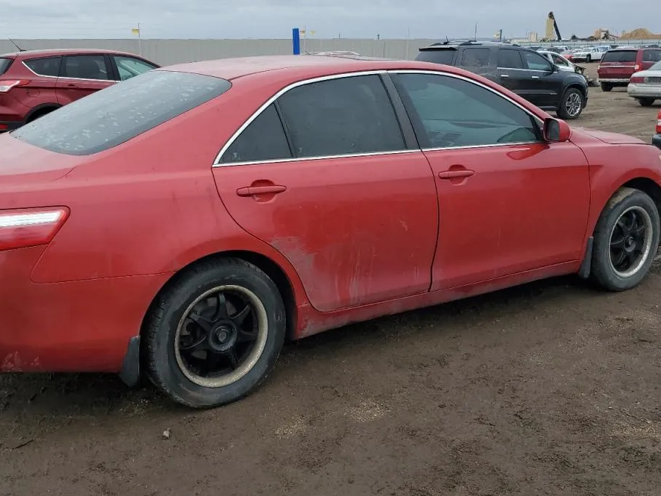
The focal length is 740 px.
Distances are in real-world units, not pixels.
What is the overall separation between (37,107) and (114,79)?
1.33 metres

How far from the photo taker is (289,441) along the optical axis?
321 centimetres

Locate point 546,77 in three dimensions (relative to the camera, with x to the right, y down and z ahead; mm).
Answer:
(4799, -3810, 16581)

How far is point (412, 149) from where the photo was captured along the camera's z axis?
3.99 meters

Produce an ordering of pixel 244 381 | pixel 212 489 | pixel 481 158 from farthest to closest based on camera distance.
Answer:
pixel 481 158 → pixel 244 381 → pixel 212 489

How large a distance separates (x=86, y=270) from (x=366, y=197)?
144cm

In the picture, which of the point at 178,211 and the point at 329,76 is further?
the point at 329,76

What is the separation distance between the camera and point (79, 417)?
3.37 meters

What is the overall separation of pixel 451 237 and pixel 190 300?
155 cm

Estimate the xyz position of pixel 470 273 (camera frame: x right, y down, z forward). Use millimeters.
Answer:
(794, 144, 4239)

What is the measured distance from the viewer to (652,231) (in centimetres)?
521

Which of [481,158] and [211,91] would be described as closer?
[211,91]

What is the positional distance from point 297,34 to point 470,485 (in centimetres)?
2168

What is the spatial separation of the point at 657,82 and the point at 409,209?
17504mm

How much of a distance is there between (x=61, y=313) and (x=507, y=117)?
9.36 ft

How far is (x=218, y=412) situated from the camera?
3.43 metres

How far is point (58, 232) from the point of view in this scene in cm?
289

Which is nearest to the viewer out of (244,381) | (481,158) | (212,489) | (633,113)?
(212,489)

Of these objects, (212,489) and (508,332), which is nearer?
(212,489)

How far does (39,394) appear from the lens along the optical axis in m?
3.57

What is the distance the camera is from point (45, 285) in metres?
2.89

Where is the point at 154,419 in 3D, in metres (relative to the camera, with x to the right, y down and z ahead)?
(-0.80, 0.78, 3.36)

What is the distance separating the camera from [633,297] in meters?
5.05
